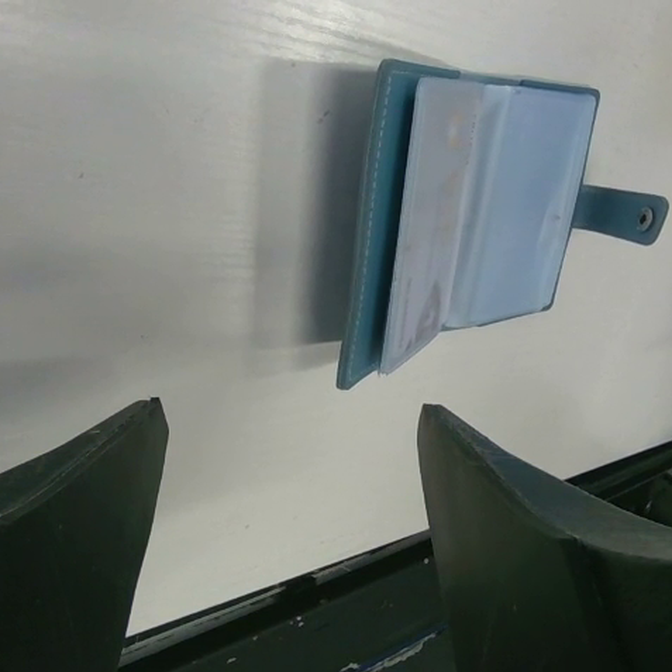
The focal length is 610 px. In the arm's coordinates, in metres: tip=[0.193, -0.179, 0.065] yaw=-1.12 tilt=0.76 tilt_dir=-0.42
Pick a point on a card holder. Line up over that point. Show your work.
Card holder: pixel (476, 200)
Where the gripper would land: (188, 332)
Error right in the picture: about 0.121 m
Error up in the picture: about 0.029 m
Picture right, in the arm's axes = (cos(yaw), sin(yaw)) = (cos(-1.12), sin(-1.12)) = (0.436, -0.900)
Picture up, in the arm's axes = (-sin(yaw), cos(yaw)) = (0.900, 0.436)
Move = error right * picture right + error up * picture up = 0.121 * (0.436, -0.900) + 0.029 * (0.900, 0.436) = (0.079, -0.096) m
Goal = tip + move = (0.193, -0.179) + (0.079, -0.096) = (0.272, -0.275) m
Length of the move = sqrt(0.079^2 + (-0.096)^2) = 0.124 m
Lined up to begin with (within 0.02 m)? 0.124 >= 0.02, so no
